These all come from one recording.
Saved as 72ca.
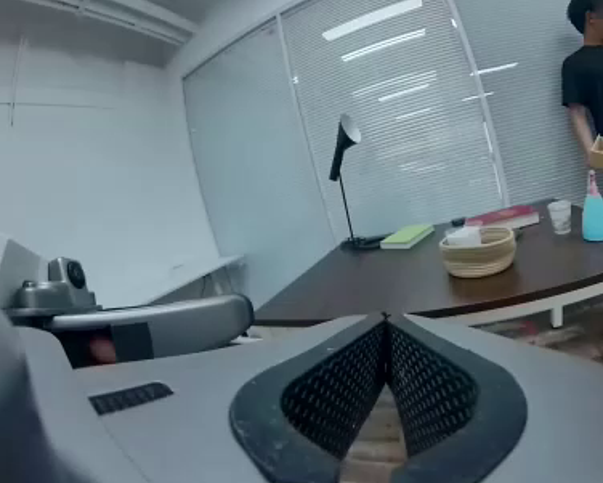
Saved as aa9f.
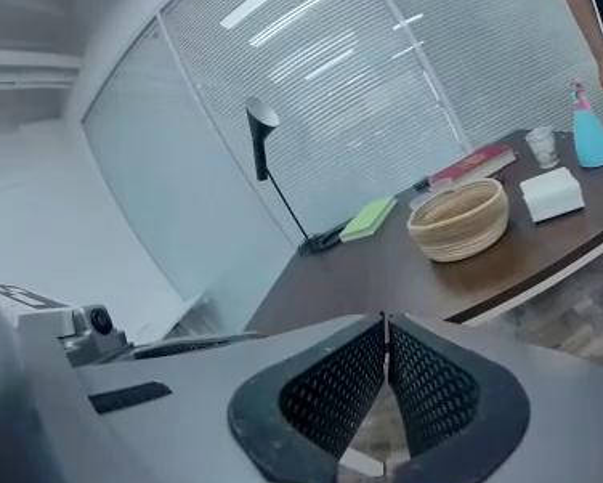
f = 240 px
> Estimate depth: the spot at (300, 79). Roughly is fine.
Approx. 1011 mm
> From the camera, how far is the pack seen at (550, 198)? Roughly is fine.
Approx. 247 mm
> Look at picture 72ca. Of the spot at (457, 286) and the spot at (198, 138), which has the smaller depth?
The spot at (457, 286)
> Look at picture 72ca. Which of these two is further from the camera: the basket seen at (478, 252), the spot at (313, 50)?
The spot at (313, 50)
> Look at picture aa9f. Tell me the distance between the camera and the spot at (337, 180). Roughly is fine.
Approx. 1159 mm
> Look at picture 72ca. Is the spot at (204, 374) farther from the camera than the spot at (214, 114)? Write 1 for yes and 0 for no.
0
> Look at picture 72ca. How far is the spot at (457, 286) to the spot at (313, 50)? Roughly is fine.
Approx. 1540 mm
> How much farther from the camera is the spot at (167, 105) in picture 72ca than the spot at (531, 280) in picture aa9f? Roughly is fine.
1574 mm
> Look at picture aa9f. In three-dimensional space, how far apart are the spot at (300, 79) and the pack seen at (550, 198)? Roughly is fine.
Approx. 1123 mm
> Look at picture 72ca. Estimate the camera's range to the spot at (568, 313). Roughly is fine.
Approx. 852 mm
